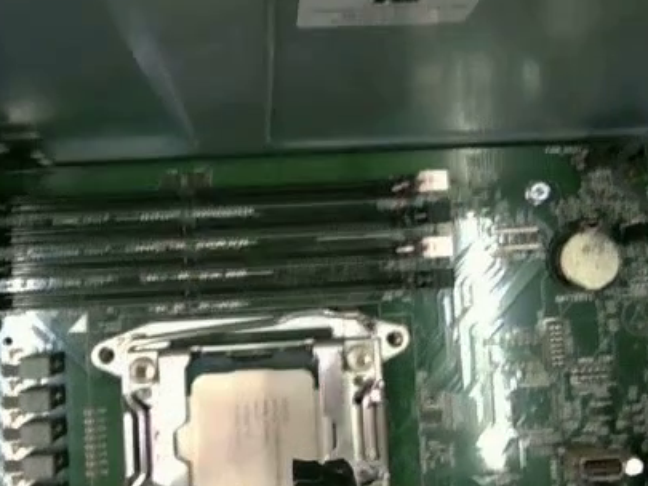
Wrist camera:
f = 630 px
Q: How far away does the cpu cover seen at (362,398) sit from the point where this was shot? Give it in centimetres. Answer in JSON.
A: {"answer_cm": 20.3}
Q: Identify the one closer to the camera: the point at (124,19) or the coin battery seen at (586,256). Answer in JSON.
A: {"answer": "point at (124,19)"}
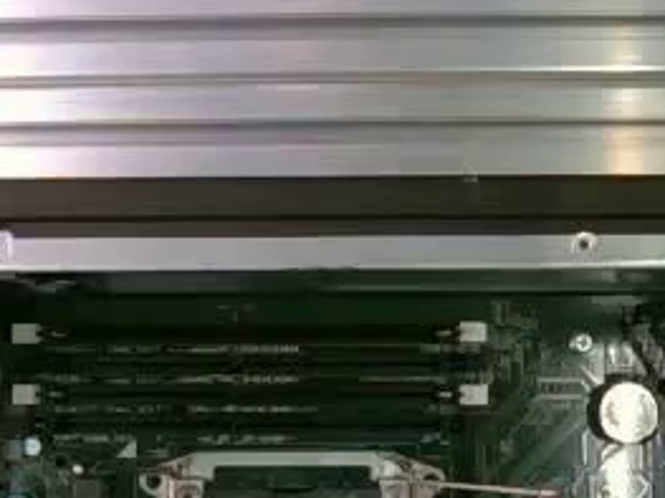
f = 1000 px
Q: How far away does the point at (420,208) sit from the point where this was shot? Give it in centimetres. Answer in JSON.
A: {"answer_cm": 19.8}
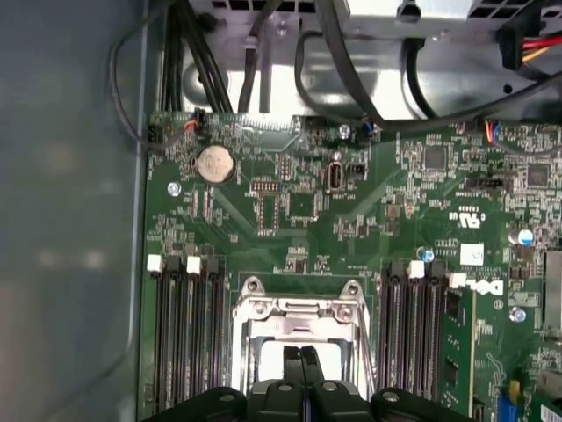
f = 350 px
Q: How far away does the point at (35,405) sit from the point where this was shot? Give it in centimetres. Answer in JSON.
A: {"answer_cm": 11.8}
